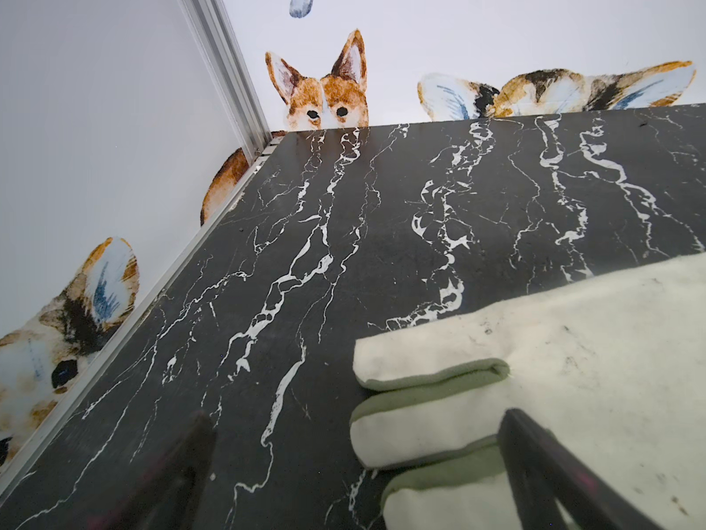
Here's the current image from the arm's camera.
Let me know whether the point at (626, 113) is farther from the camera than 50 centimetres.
no
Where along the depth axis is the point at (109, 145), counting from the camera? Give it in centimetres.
Somewhere near 28.8 centimetres.
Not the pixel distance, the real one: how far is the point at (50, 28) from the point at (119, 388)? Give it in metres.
They're about 0.273 metres apart.
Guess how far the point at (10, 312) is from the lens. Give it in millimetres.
Somewhere near 234 millimetres.
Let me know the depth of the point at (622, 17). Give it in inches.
I'd say 11.6 inches.
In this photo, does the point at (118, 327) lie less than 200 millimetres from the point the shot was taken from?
no
